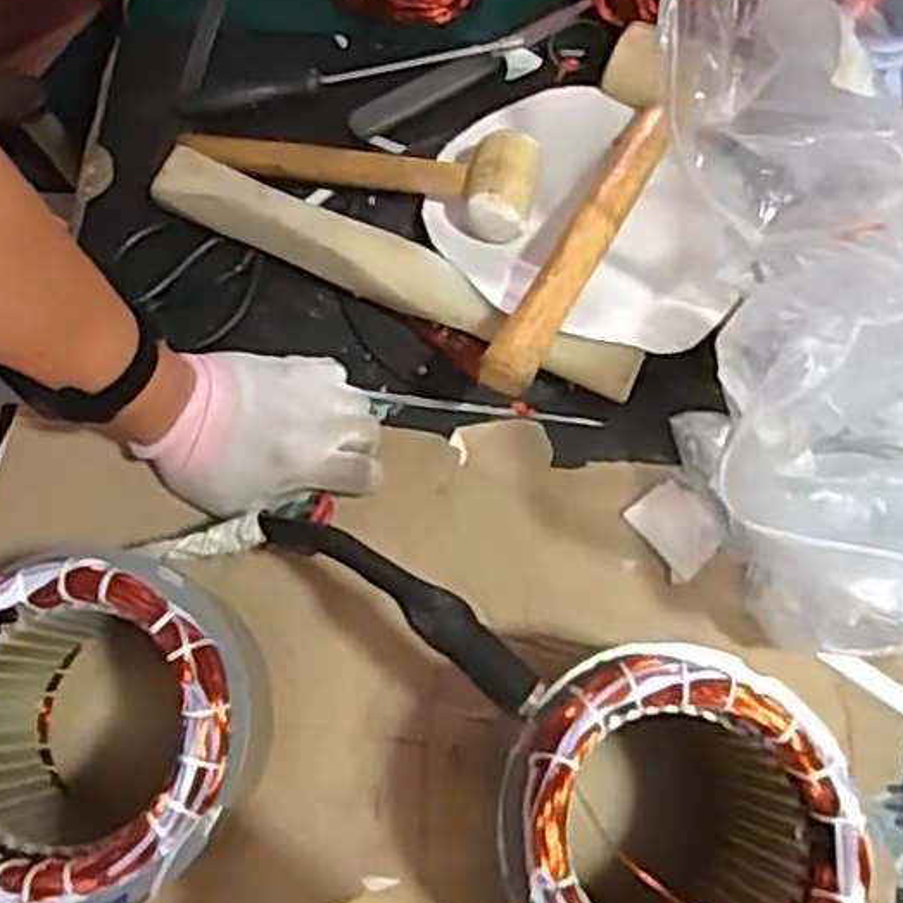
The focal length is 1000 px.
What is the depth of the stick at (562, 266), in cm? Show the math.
Endpoints: (664, 108), (495, 390)
True size ≈ 20.1 cm
Size in the image = √((664 - 495)² + (390 - 108)²) = 329 px
Depth = focal length × true size / size in the image = 1000 × 20.1 / 329 = 61.1 cm
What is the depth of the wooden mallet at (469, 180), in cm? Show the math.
Endpoints: (178, 144), (534, 139)
True size ≈ 23.9 cm
Size in the image = √((534 - 178)² + (144 - 139)²) = 356 px
Depth = focal length × true size / size in the image = 1000 × 23.9 / 356 = 67.1 cm
